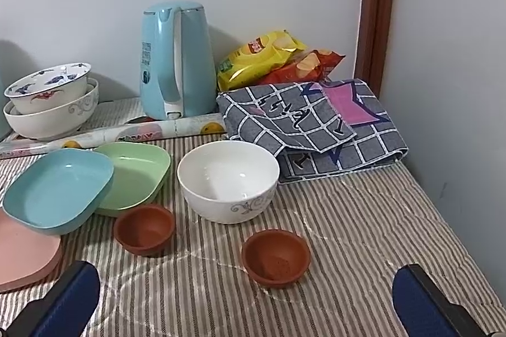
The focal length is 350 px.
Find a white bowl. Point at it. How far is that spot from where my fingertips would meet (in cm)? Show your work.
Where the fingertips would meet: pixel (249, 261), depth ≈ 12.9 cm
White bowl: pixel (229, 186), depth ≈ 45.7 cm
Ahead = object depth − fingertip depth = 45.7 − 12.9 = 32.8 cm
Right of the fingertips ≈ -2.5 cm
Down from the fingertips ≈ -1.1 cm
Distance = √(ahead² + right² + down²) = √(32.8² + (-2.5)² + (-1.1)²) = 32.9 cm
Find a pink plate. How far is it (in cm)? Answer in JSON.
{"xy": [10, 253], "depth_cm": 35.9}
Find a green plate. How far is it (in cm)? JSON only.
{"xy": [136, 177], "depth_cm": 49.3}
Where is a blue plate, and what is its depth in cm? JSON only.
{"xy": [58, 191], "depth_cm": 40.9}
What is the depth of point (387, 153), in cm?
49.7
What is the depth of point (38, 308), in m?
0.076
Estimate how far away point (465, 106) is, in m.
0.491
